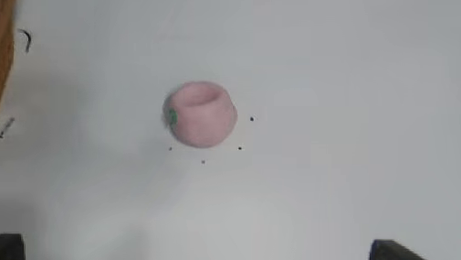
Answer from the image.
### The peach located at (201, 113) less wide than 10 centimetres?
Yes

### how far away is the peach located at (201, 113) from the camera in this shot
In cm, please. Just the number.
40.1

